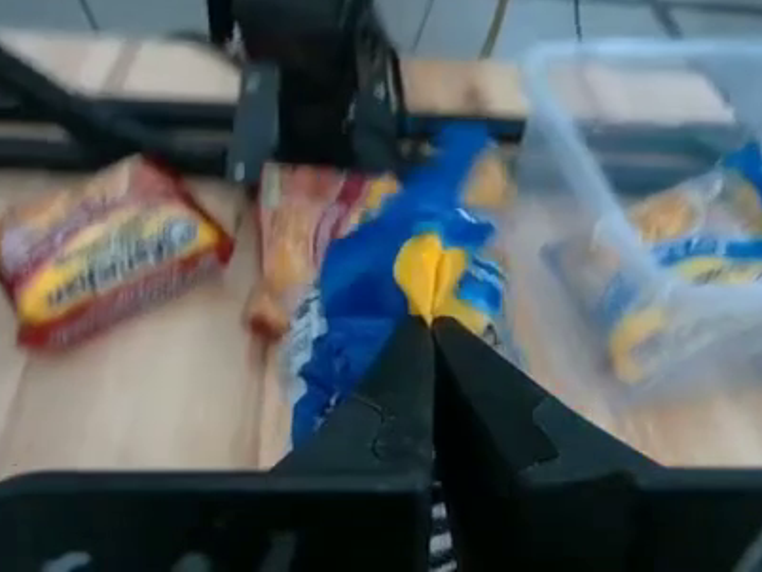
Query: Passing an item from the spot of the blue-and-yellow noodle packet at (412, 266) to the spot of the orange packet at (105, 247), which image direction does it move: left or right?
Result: left
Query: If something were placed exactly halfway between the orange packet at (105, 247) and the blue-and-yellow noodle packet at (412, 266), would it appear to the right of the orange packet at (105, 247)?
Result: yes
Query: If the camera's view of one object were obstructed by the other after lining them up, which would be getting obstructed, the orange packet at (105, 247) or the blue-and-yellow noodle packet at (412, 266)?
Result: the orange packet
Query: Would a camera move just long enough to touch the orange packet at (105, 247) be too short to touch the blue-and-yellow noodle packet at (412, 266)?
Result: no
